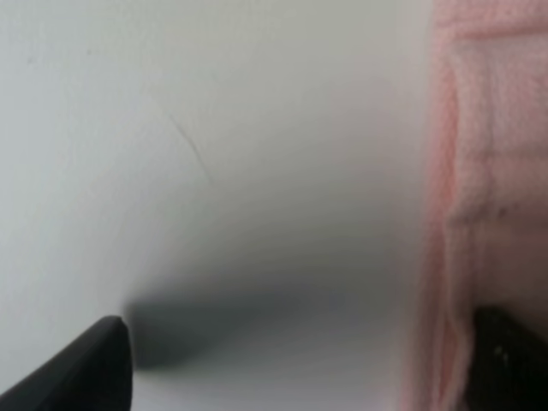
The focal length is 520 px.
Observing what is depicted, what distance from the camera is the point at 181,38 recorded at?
3.90 inches

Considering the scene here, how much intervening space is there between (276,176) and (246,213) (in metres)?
0.011

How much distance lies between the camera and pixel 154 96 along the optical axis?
103 millimetres

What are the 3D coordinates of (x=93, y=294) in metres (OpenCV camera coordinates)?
(-0.040, 0.021, 0.118)

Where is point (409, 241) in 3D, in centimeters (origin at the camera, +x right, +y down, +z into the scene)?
(2.9, 0.8, 10.9)

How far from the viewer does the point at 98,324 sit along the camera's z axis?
0.105m

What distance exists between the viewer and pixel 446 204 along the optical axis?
0.349 feet

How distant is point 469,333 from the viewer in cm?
11.1

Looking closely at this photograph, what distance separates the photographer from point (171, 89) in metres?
0.102

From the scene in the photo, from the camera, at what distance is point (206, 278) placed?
0.116 meters

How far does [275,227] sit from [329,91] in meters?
0.030

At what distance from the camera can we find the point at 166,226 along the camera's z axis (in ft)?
0.366

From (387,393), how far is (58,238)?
83 mm

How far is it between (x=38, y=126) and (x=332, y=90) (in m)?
0.059

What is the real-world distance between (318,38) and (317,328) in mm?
63

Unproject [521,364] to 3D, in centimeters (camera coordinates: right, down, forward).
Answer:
(4.3, 2.8, 9.0)

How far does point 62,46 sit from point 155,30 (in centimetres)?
1.8

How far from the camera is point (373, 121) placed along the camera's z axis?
101 millimetres
